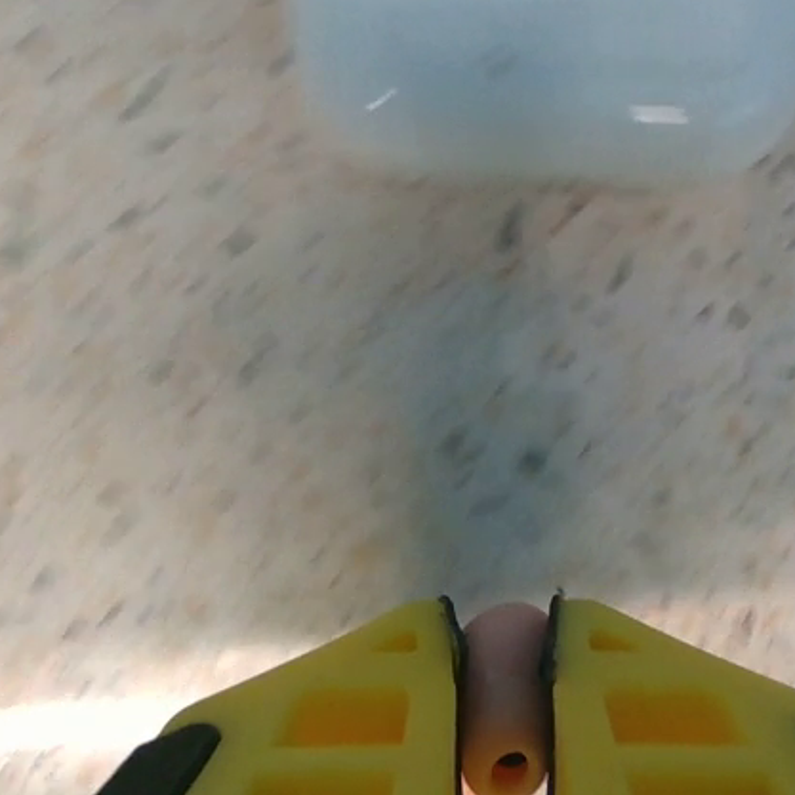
<question>Please state whether the white case at pixel (559, 37) is down or up from the pink earbud at pixel (506, 721) in the image frame.</question>
<answer>up</answer>
<question>In which direction, left or right, would the white case at pixel (559, 37) need to slide to be horizontally centred in this wrist-camera image?</question>
<answer>left</answer>
